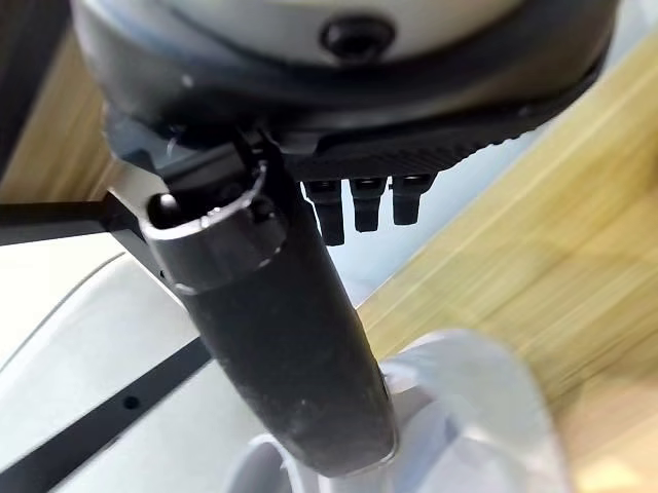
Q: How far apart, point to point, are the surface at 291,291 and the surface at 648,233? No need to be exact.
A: 21 cm
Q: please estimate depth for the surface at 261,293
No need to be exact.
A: 6 cm
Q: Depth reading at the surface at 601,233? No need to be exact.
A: 18 cm
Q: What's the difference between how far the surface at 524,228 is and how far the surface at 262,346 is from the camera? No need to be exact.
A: 13 cm
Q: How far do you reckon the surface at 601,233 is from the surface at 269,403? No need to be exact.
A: 21 cm
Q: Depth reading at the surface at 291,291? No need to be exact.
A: 7 cm
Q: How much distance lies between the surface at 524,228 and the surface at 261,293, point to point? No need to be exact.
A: 20 cm
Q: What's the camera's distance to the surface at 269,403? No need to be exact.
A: 8 cm
